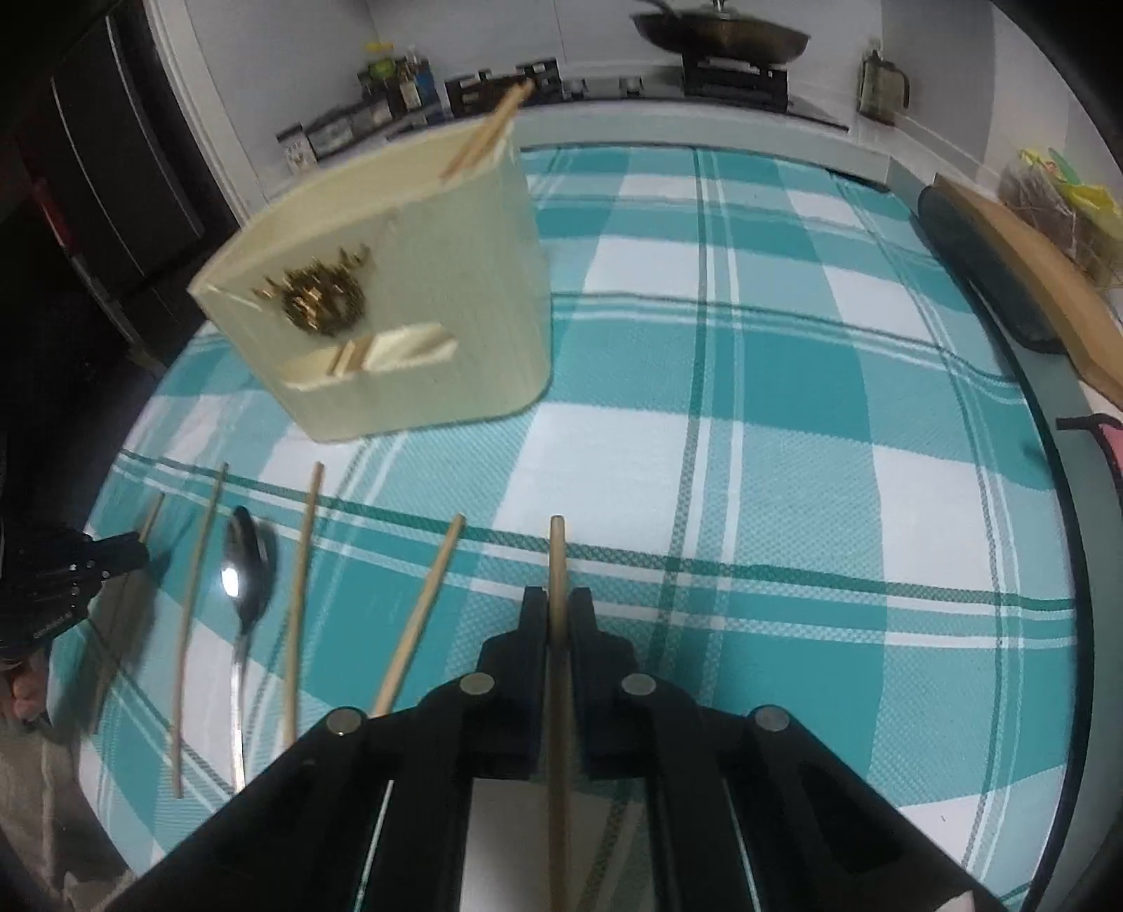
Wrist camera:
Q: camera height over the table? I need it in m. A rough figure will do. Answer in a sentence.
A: The camera is at 0.17 m.
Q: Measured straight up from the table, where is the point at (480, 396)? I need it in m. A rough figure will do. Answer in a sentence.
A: It's 0.02 m up.
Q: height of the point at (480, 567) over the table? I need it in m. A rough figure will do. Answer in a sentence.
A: It's 0.00 m up.
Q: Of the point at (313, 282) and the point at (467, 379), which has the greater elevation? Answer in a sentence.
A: It's the point at (313, 282).
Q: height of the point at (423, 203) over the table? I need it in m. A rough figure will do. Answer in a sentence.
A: Its height is 0.12 m.
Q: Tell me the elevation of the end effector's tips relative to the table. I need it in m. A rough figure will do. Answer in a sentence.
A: The tips are 0.04 m up.
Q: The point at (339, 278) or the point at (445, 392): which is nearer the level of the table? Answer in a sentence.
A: The point at (445, 392) is lower.
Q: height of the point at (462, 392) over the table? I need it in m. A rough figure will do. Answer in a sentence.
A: It's 0.02 m up.
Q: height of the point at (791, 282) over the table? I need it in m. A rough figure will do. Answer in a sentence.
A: Its height is 0.00 m.
